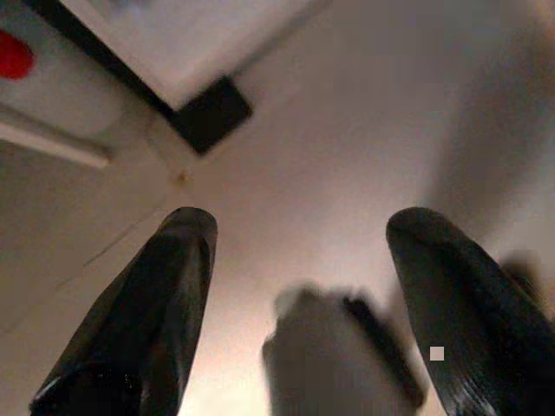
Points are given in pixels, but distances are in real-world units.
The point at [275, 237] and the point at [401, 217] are 48.7cm apart.
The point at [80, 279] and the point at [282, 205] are 36.4cm apart.
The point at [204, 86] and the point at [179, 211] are 46.9cm apart.
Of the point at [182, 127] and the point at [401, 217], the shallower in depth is the point at [401, 217].
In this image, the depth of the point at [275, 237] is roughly 58.1cm.
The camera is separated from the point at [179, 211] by 9.6cm.
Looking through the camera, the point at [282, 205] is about 58.2cm away.
